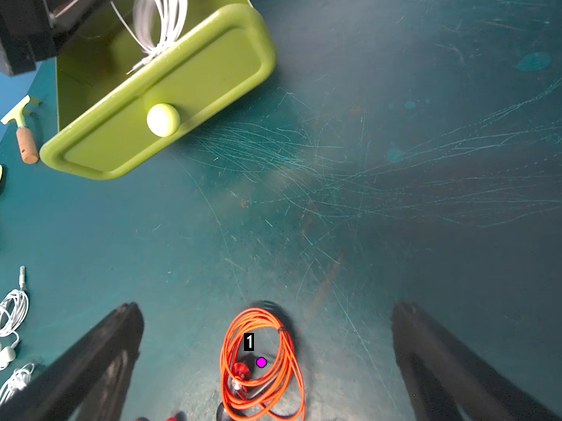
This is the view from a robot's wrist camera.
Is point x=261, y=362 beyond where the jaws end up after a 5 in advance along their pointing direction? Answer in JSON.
{"estimate": false}
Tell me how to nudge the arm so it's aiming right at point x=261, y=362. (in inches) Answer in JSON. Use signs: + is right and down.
{"right_in": 0.0, "down_in": 5.1}
